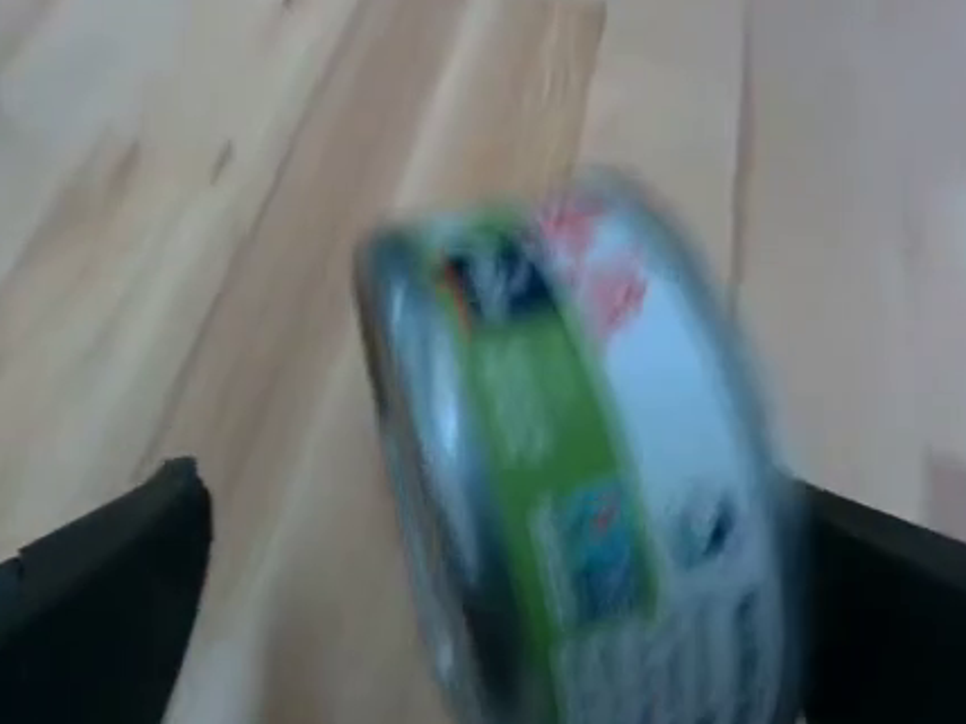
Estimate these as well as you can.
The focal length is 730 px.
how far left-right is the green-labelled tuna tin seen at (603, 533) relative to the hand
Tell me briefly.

For the green-labelled tuna tin: 1.0 cm to the right.

